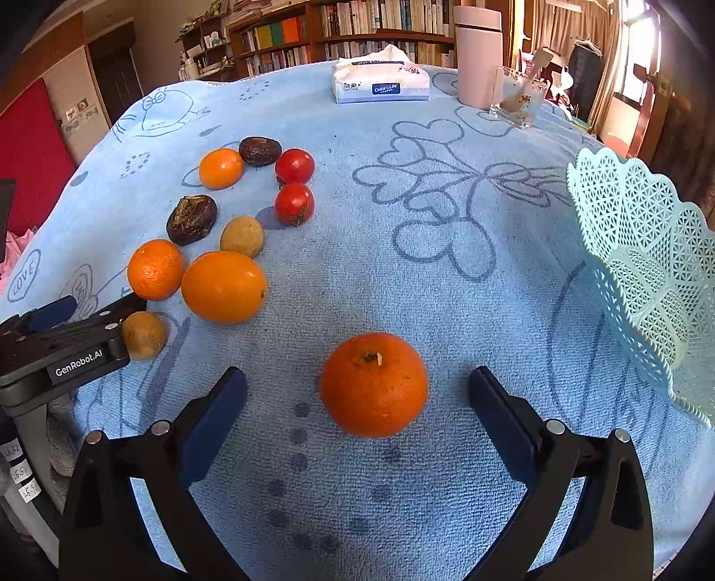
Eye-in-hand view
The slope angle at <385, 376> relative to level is 8 degrees.
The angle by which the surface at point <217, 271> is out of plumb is 78 degrees.
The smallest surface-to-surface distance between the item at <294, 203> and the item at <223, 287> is 2 inches.
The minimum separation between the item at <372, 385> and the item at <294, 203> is 4 inches.
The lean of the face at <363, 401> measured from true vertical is 62 degrees.
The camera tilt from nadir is 33 degrees.
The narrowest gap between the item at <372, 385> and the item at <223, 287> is 2 inches.
